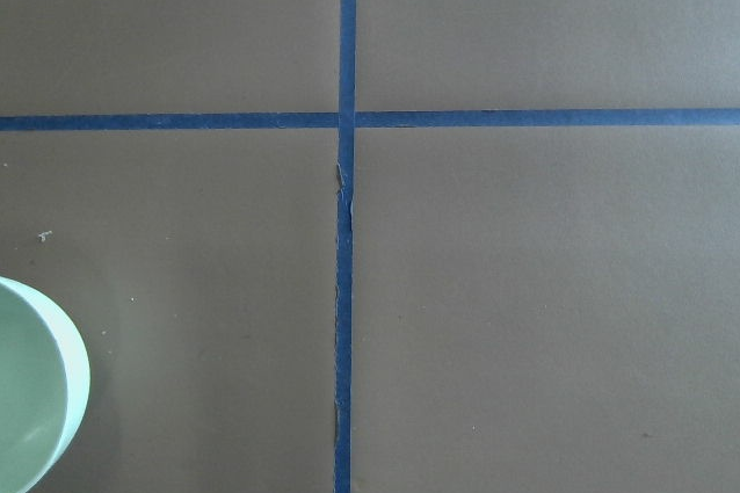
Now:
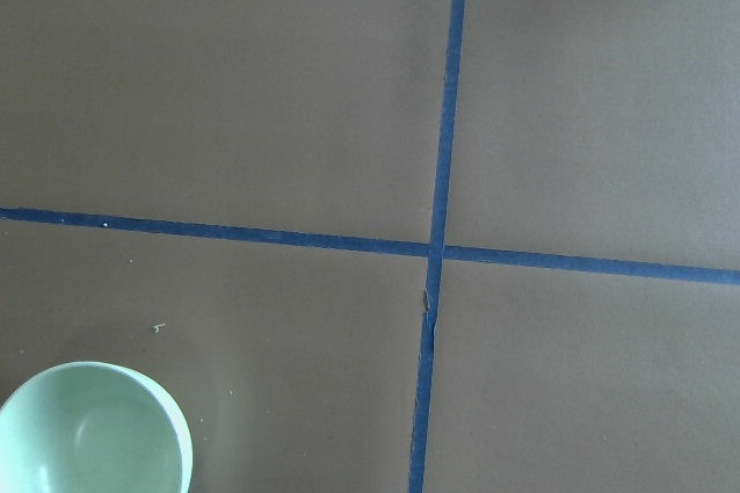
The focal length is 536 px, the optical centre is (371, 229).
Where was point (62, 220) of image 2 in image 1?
out of view
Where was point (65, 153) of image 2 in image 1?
out of view
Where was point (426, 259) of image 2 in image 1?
[336, 130]
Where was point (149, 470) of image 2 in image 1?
[50, 390]
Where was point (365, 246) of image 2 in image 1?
[267, 122]
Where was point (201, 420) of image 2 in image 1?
[103, 332]
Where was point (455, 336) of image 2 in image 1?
[374, 213]
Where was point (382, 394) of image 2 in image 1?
[299, 285]
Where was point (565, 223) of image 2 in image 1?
[489, 73]
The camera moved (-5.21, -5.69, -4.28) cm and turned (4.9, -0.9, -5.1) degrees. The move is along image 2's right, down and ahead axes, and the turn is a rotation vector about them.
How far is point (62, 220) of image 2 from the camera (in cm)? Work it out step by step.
Match in image 1: out of view, so can't triangulate
Depth ≈ 41.2 cm
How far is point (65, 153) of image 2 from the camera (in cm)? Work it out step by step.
Match in image 1: out of view, so can't triangulate
Depth ≈ 41.8 cm
